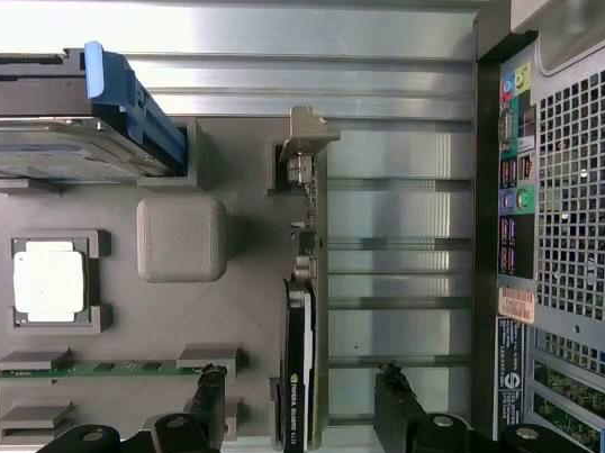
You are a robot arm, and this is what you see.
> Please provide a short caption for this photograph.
Computer parts in a grey fixture beside a computer case
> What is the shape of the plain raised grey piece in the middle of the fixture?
A square with rounded corners
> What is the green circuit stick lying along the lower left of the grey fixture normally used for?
It appears to be a memory module, which is normally used to provide a computer with working memory.
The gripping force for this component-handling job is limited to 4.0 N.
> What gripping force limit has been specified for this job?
The gripping force limit is 4.0 N.
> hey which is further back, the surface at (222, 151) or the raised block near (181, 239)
surface at (222, 151)
